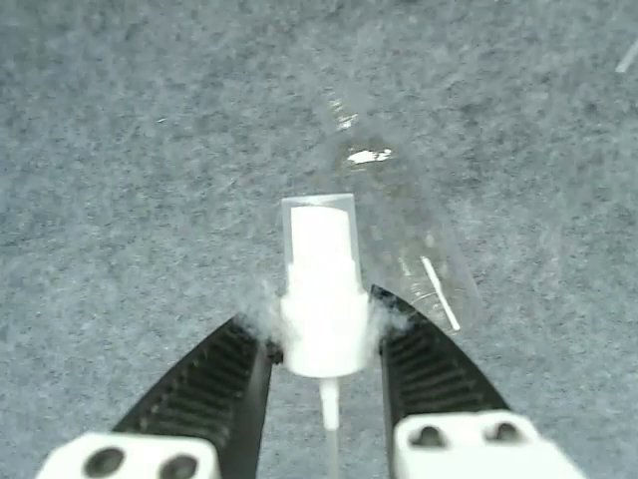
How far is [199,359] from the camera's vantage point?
0.332ft

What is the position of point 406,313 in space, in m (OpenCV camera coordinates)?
(0.021, 0.018, 0.110)

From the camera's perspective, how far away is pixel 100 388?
253mm

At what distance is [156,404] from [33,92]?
0.181m

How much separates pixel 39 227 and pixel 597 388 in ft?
0.989

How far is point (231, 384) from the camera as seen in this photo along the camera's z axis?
0.315 ft

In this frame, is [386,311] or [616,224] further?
[616,224]

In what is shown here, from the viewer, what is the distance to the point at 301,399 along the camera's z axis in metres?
0.250

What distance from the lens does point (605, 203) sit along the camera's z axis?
0.692 feet

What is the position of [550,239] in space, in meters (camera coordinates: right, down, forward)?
(0.111, 0.000, 0.217)

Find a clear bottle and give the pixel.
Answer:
[399,225]

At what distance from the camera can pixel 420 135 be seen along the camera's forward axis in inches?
8.01

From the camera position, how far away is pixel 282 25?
0.628ft

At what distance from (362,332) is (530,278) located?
0.150 meters

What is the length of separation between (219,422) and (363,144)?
5.84 inches

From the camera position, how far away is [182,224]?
22.1 cm

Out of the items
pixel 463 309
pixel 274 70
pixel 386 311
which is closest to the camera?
pixel 386 311
